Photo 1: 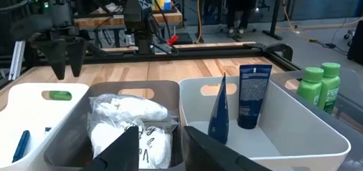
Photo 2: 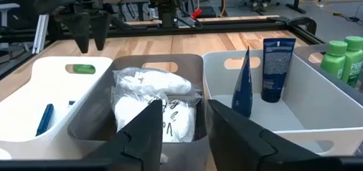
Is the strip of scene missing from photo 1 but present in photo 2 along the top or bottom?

bottom

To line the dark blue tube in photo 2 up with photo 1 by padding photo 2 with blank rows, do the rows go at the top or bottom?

top

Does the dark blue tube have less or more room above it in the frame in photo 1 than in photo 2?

more

